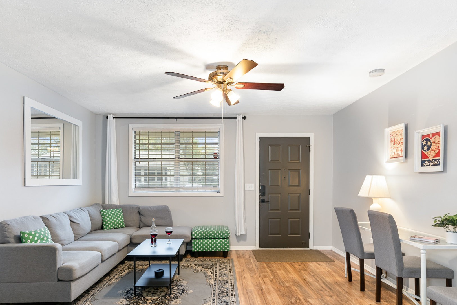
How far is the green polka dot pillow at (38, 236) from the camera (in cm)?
288.5
